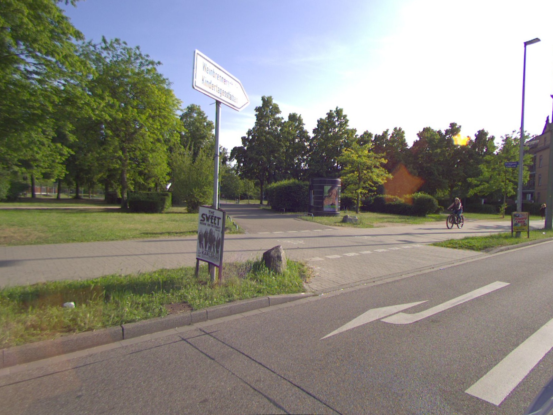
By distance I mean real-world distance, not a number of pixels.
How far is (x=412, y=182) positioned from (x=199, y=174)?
43.0m

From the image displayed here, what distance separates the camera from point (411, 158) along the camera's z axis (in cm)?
4890

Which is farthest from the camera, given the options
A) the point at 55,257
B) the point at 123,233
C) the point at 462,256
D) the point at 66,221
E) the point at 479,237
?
the point at 66,221

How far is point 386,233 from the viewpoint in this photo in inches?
548

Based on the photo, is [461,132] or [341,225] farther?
[461,132]

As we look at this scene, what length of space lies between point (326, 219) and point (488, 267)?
1194 centimetres

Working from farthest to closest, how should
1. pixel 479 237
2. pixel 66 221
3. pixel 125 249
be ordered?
pixel 66 221 > pixel 479 237 > pixel 125 249

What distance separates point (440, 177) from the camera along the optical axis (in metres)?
47.6

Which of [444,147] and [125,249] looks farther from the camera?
[444,147]

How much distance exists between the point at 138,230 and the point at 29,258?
16.1ft

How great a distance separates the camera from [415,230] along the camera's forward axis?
15.7 metres

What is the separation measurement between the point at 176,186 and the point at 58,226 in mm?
13470

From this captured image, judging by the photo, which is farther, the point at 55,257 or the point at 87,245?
the point at 87,245

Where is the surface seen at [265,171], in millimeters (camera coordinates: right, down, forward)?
(-1440, -4613, 46135)

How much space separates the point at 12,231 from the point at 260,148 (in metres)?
32.4

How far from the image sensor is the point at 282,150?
45350 millimetres

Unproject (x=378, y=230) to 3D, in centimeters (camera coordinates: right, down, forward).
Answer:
(448, 97, 1488)

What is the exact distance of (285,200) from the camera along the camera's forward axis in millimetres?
28609

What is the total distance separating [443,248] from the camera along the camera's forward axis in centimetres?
1082

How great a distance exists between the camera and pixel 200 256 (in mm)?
5822

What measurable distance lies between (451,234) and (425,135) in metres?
39.3

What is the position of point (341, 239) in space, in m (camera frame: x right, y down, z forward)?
(2.21, 1.05, 11.51)

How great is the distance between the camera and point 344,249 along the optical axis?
31.6ft
